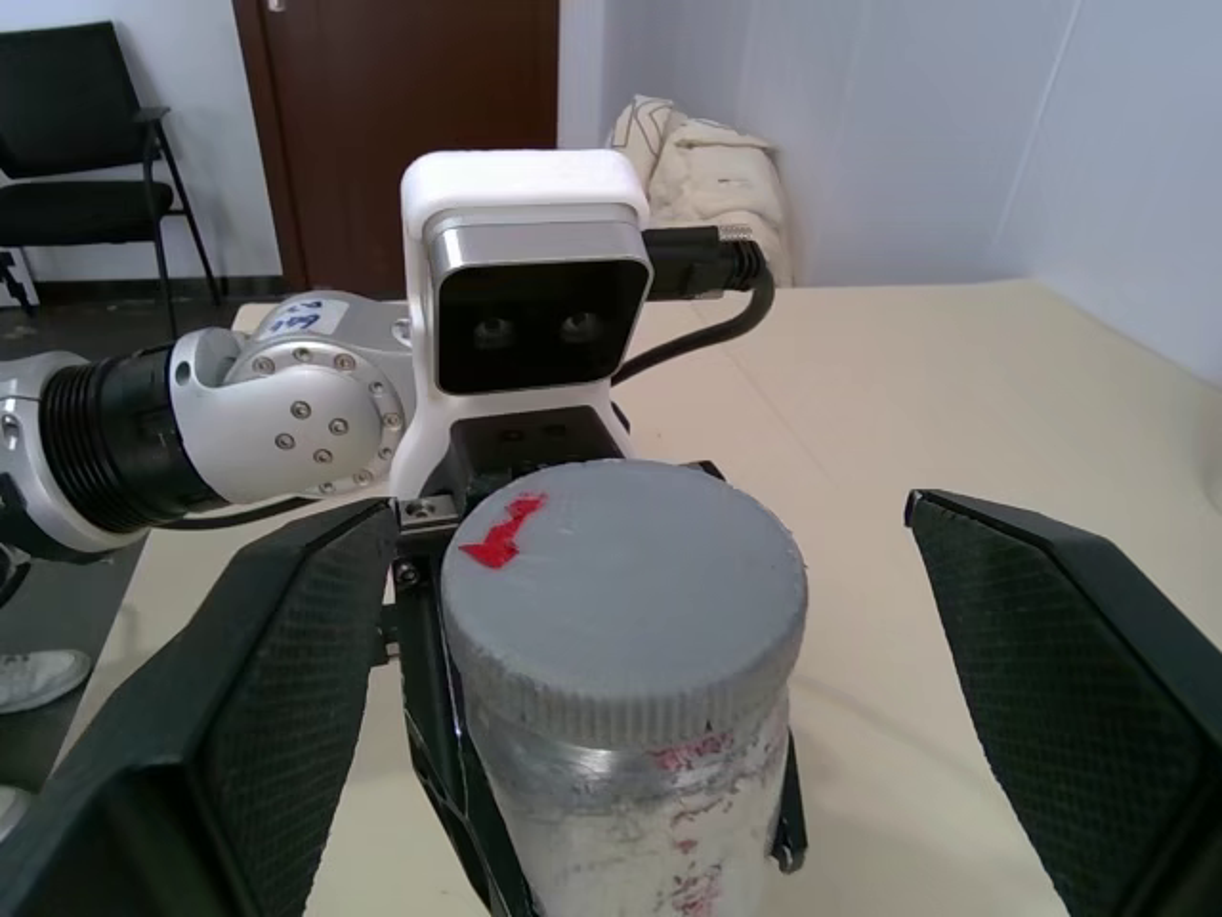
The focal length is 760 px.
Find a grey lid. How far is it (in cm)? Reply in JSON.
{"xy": [638, 619], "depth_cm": 8.3}
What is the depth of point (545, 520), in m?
0.098
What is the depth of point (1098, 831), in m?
0.066
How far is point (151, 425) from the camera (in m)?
0.219
